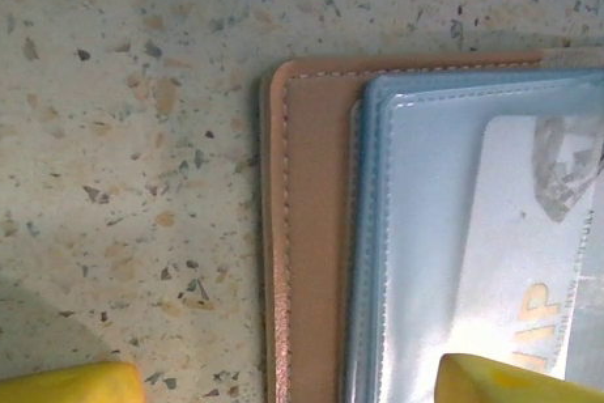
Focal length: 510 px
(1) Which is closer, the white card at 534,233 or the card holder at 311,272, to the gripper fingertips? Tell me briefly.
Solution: closer: the card holder
